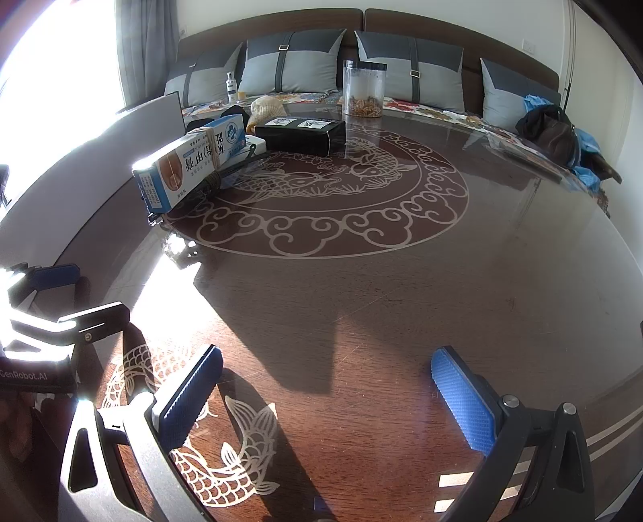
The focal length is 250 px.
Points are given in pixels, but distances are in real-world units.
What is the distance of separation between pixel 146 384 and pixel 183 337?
0.037 meters

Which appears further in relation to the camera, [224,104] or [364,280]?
[224,104]

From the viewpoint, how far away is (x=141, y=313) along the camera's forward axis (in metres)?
0.129

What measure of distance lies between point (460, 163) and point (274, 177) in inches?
9.80

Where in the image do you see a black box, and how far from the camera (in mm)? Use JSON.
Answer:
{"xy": [302, 134], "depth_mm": 251}

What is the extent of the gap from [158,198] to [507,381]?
0.825 ft

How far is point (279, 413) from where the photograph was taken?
0.098 metres

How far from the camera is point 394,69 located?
0.857 meters

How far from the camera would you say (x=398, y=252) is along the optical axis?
0.536ft

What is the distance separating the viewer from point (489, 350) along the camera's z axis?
0.115m

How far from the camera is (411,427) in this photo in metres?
0.092

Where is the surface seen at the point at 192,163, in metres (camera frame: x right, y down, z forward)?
(-0.108, -0.090, 0.164)

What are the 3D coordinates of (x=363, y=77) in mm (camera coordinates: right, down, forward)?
(71, -371, 351)

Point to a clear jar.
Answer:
(363, 88)

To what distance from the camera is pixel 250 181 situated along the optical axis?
0.228 m

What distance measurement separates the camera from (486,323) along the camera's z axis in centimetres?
12.6

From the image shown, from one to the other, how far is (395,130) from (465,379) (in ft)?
1.323

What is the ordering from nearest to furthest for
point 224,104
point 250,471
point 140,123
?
point 250,471, point 140,123, point 224,104

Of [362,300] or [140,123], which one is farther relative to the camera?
[140,123]
